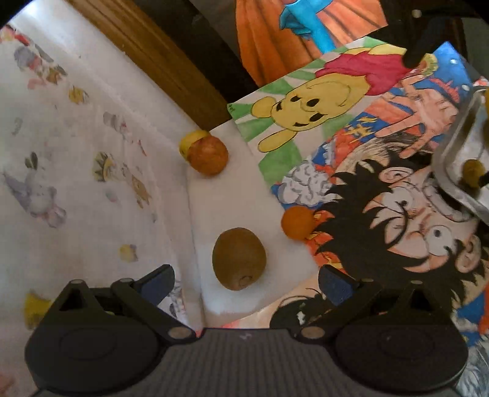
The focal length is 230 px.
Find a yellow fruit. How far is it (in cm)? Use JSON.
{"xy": [191, 140], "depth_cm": 37.6}
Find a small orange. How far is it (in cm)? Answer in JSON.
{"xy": [297, 222], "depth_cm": 20.7}
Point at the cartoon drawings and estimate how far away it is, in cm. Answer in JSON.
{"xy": [382, 214], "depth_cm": 17.6}
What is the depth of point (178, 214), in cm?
31.2
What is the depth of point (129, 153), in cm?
23.4
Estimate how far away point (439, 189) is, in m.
0.148
